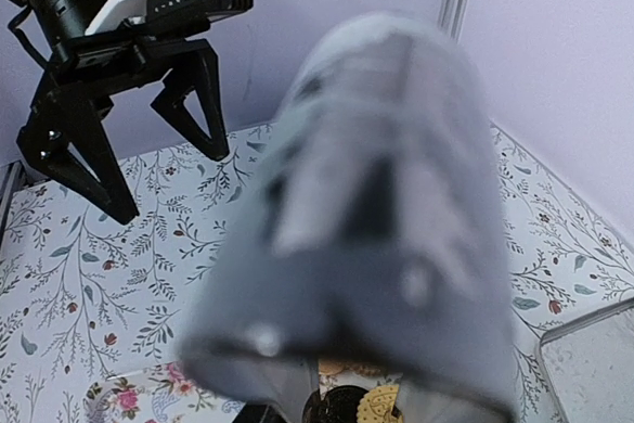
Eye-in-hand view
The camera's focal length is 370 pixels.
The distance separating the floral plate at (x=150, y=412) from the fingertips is 0.218 metres.
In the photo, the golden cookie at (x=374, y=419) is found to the right of the gripper.
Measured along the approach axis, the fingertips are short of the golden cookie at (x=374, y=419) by 0.067 metres.
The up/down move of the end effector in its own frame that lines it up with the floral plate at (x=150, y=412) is 0.149 metres down.
